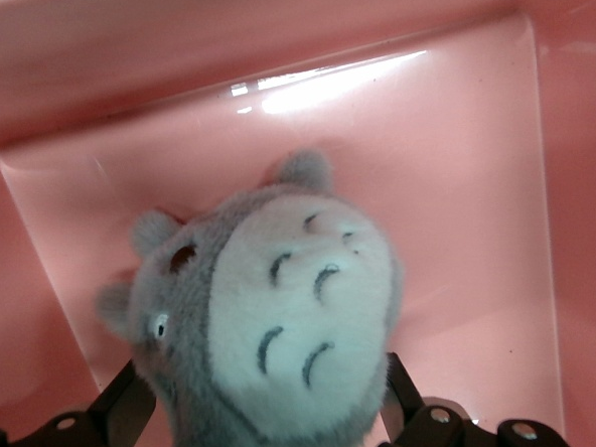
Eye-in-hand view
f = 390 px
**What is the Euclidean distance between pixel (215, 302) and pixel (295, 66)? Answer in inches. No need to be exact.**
4 in

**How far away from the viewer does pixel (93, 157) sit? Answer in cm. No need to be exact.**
15 cm

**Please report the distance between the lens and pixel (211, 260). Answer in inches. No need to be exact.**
4 in

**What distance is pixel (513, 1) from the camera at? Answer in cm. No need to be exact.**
14 cm

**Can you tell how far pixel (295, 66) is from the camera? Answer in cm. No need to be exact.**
15 cm

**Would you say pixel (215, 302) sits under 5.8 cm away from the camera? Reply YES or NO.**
NO

